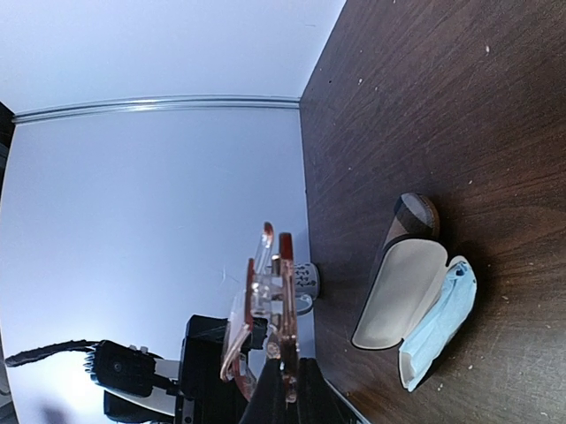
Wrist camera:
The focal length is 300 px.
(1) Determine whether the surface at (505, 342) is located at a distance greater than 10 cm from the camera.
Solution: Yes
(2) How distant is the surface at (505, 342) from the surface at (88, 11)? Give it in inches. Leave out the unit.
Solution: 31.0
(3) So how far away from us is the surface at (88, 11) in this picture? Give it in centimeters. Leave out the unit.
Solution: 41.3
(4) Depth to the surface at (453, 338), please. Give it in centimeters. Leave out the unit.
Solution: 23.2
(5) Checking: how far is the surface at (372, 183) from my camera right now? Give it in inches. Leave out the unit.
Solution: 15.8
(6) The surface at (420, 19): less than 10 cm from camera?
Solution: No
